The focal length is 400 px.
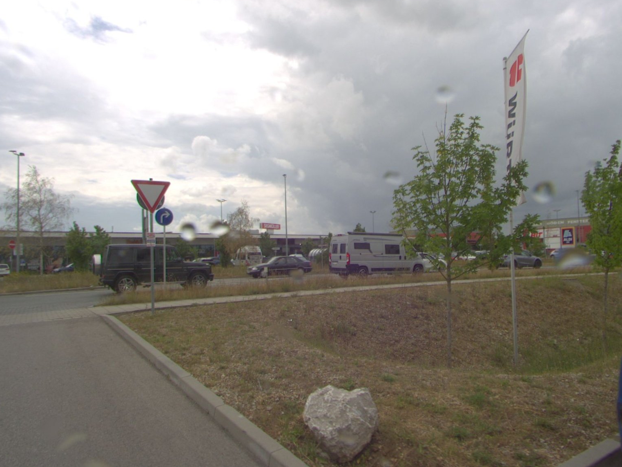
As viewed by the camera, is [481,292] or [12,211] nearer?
[481,292]

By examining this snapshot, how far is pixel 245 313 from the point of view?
876 cm

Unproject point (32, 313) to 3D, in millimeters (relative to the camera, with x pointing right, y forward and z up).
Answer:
(-7145, 10570, -1970)

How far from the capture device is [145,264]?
16560 mm

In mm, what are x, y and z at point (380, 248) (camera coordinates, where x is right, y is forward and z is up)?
(3947, 22417, -821)

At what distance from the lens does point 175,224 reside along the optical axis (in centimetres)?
1423

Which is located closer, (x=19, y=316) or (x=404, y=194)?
(x=404, y=194)

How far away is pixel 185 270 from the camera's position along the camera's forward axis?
17.3 m

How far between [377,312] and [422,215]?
11.8 ft

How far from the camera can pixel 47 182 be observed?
3078cm

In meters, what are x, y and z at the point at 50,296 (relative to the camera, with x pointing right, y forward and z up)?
(-10.14, 16.06, -2.36)

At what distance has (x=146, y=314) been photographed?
30.8 feet

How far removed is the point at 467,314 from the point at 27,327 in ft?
36.7

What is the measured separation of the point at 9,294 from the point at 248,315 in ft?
43.7

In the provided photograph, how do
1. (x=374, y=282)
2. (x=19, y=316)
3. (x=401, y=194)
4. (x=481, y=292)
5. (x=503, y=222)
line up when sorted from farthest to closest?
(x=374, y=282) → (x=481, y=292) → (x=19, y=316) → (x=401, y=194) → (x=503, y=222)

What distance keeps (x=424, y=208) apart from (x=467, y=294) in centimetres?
654

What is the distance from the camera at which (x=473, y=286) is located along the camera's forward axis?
543 inches

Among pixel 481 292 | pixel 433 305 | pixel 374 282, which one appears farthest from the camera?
pixel 374 282

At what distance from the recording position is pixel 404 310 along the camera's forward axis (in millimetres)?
11332

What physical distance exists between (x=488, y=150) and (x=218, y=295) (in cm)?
945

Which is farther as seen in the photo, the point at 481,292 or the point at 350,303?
the point at 481,292

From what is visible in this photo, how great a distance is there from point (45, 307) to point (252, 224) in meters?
25.3

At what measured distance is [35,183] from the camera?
30168mm
